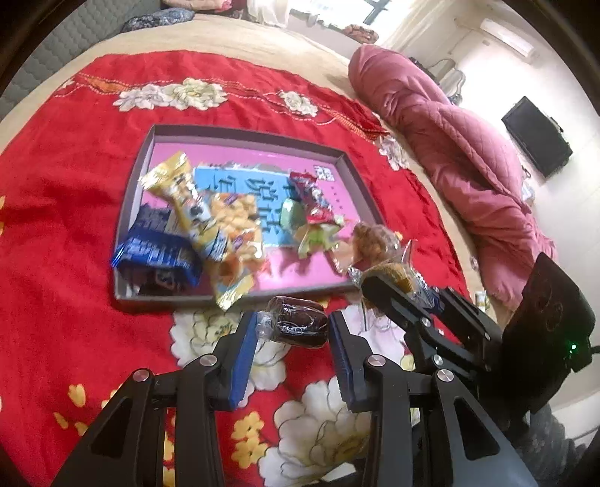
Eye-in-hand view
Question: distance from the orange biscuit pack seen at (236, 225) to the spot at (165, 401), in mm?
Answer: 160 mm.

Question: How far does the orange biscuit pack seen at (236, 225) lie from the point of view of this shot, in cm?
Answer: 19.9 cm.

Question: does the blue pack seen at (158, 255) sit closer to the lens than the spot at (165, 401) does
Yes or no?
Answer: No.

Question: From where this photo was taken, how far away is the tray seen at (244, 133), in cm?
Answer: 28.0 cm.

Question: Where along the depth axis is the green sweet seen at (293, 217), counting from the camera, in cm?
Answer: 26.9 cm.

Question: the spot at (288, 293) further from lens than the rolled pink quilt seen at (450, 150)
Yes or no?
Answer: No.

